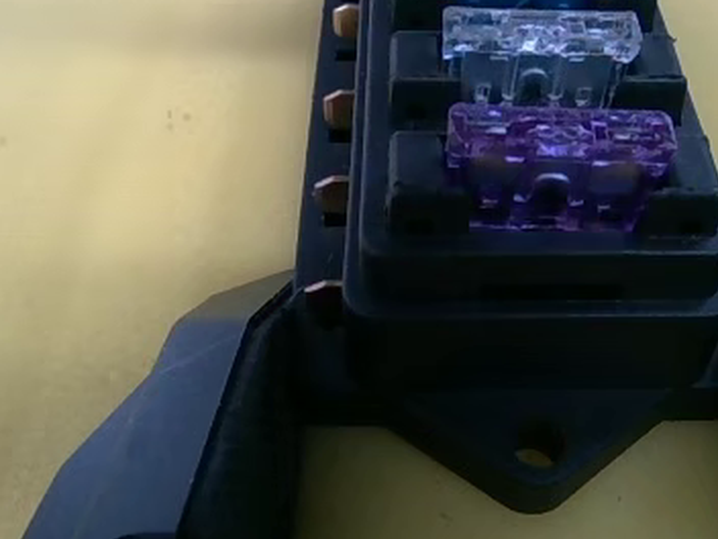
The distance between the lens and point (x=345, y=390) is 3.4 inches.
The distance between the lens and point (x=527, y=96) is 3.6 inches.
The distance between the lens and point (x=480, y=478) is 3.5 inches.
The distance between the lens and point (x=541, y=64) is 3.5 inches.
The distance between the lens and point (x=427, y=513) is 3.6 inches.
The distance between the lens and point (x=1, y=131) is 5.0 inches.
